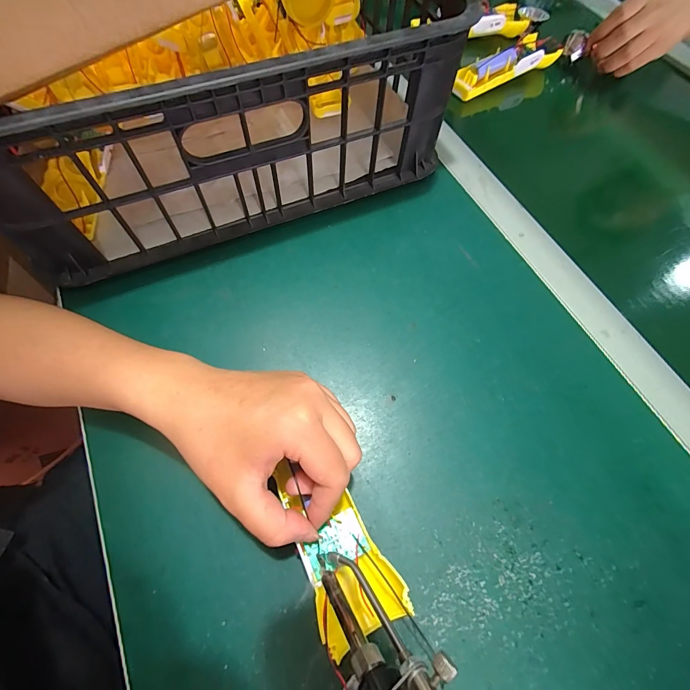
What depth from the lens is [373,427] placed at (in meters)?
0.27

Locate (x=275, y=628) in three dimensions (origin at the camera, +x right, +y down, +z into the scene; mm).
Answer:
(-43, 173, 216)

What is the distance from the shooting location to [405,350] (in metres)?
0.30

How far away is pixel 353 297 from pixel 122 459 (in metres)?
0.22

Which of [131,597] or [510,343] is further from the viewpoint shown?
[510,343]

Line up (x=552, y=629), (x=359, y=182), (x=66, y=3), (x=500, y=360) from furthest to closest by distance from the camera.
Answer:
(x=359, y=182) > (x=500, y=360) > (x=552, y=629) > (x=66, y=3)

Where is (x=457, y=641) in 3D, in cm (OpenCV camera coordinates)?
(6.8, 18.0, 21.5)

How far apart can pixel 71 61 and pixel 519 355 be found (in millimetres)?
354

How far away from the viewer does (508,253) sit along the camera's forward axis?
13.50 inches

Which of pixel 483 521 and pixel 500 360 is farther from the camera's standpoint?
pixel 500 360

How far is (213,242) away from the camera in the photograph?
1.086 feet

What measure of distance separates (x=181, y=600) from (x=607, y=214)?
1.19 m

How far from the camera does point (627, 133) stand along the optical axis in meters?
0.76

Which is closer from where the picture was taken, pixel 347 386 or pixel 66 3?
pixel 66 3

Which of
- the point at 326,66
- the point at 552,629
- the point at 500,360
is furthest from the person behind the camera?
the point at 500,360

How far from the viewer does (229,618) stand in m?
0.22

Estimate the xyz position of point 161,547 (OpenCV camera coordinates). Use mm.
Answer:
(-120, 133, 232)

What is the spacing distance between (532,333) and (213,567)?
30.1 cm

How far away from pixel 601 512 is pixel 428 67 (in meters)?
0.36

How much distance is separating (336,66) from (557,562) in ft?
1.21

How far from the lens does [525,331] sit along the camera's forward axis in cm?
30.8

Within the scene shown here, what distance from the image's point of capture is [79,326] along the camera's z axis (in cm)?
24.4

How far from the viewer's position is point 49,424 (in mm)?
538
